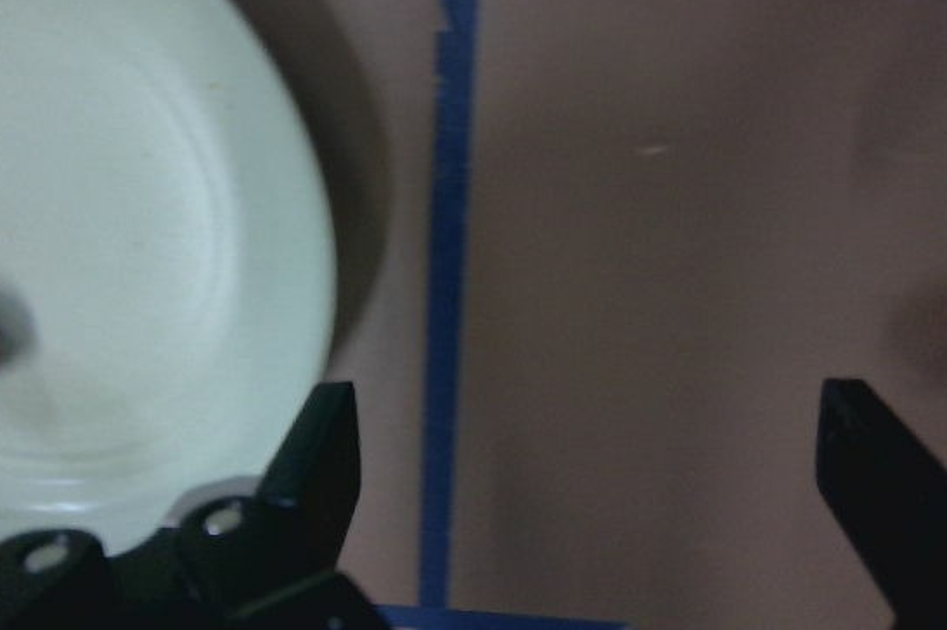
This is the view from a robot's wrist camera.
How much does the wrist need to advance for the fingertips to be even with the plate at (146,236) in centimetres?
5.5cm.

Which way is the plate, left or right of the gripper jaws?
Left.

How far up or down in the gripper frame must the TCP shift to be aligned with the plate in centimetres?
Up 2.1cm.

